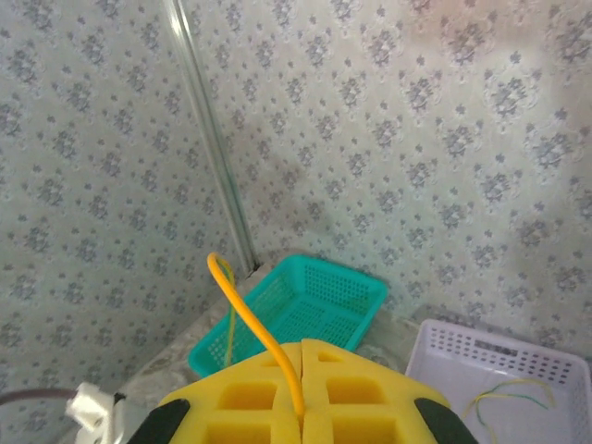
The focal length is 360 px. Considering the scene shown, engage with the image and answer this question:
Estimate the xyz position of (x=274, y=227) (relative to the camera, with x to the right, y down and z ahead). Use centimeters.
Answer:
(-5.9, 1.2, 92.3)

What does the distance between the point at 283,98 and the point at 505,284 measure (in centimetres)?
50.9

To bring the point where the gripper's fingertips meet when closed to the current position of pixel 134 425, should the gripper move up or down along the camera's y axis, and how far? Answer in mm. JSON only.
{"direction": "down", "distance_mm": 127}

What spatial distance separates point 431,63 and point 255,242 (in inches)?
26.23

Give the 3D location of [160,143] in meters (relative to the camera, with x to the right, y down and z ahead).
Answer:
(-0.290, -0.167, 0.764)

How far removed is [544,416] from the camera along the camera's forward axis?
58.1 centimetres

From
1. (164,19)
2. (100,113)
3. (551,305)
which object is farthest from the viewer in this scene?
(164,19)

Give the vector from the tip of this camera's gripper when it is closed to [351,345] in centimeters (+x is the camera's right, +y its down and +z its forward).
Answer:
(9.6, 18.4, 54.9)

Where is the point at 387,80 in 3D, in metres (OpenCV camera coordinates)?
(0.135, -0.212, 0.540)

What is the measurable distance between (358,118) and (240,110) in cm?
28.5

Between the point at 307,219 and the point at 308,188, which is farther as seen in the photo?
the point at 307,219

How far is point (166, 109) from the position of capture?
29.75 inches

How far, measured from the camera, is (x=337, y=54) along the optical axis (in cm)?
56.7

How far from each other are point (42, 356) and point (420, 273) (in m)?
0.738

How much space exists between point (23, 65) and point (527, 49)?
71.0 centimetres

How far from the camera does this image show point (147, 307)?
0.835 metres

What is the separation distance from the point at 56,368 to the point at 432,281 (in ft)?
2.471

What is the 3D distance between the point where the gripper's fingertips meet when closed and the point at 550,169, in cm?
50.8

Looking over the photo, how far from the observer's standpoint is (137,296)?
2.653 feet

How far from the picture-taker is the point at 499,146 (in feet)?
1.608

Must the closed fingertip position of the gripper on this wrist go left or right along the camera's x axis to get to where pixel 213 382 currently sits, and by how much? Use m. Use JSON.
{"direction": "left", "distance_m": 0.017}

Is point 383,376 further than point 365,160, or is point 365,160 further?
point 365,160

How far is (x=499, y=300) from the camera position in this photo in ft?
2.029

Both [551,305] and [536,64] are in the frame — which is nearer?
[536,64]

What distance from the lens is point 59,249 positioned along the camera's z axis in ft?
2.158

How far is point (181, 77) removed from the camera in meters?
0.767

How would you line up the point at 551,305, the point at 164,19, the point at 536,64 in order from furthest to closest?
1. the point at 164,19
2. the point at 551,305
3. the point at 536,64
